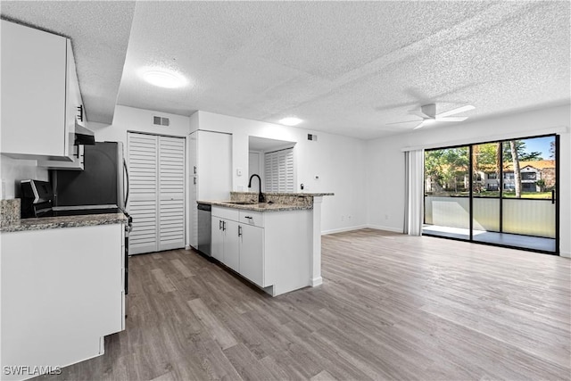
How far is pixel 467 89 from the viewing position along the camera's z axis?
3303mm

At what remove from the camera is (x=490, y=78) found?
2975 millimetres

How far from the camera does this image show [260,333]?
1.88m

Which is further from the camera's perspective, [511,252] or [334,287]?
[511,252]

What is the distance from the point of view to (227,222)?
3.18 m

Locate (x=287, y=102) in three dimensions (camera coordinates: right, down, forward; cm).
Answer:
(3, -134, 388)

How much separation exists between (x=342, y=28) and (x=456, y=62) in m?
1.39

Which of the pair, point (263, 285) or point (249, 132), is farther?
point (249, 132)

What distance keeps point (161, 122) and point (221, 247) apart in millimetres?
2440

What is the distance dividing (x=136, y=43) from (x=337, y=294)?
3.01 meters

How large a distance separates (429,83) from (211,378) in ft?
12.0

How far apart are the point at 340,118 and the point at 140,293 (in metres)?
4.10

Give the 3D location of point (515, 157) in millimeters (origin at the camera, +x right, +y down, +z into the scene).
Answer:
(4306, -619, 4785)

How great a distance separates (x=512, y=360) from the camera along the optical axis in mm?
1595

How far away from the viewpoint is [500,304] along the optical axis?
2.35 m

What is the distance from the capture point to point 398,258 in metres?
3.92

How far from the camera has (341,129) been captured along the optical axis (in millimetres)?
5754

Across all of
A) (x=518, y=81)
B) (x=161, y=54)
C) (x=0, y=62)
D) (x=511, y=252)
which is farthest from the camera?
(x=511, y=252)

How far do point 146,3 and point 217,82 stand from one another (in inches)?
54.2

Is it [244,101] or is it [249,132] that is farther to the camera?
[249,132]

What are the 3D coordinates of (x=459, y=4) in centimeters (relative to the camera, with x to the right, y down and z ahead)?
(120, -128, 177)

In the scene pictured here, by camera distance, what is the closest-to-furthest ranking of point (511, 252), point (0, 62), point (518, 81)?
1. point (0, 62)
2. point (518, 81)
3. point (511, 252)

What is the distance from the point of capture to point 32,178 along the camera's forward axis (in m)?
2.10
